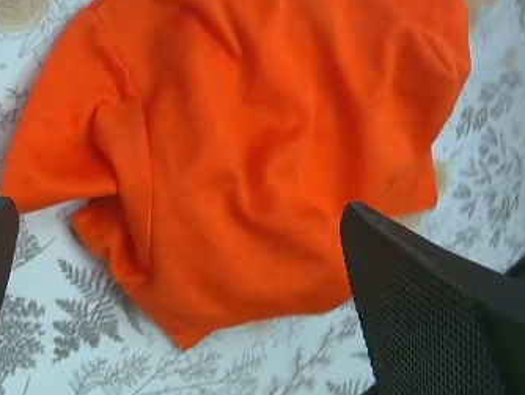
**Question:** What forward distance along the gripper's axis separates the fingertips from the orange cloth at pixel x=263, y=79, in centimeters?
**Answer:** Looks like 15.8 cm.

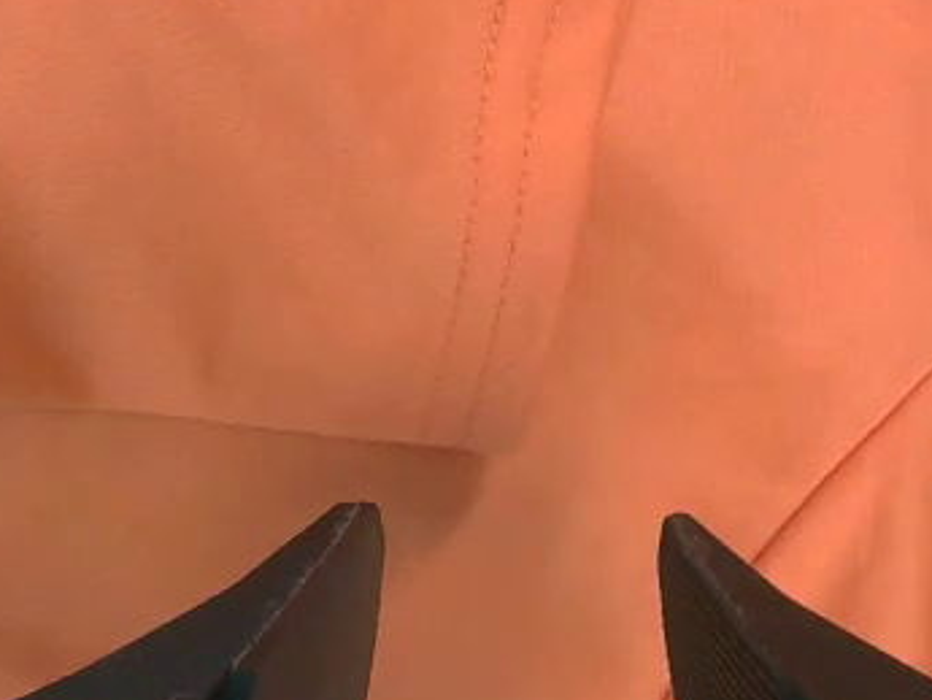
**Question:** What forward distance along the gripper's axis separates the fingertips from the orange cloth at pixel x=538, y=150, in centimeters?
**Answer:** Looks like 5.8 cm.

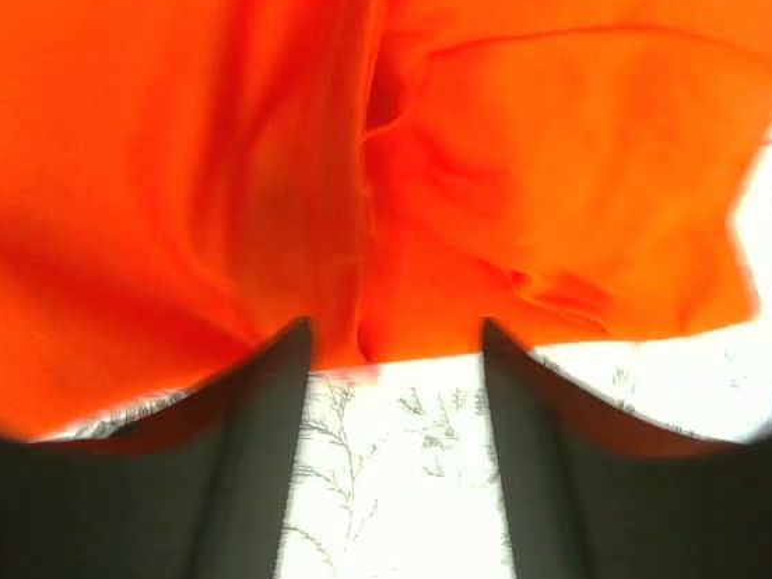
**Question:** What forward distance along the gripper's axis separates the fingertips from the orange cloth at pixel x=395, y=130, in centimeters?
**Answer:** Looks like 7.5 cm.

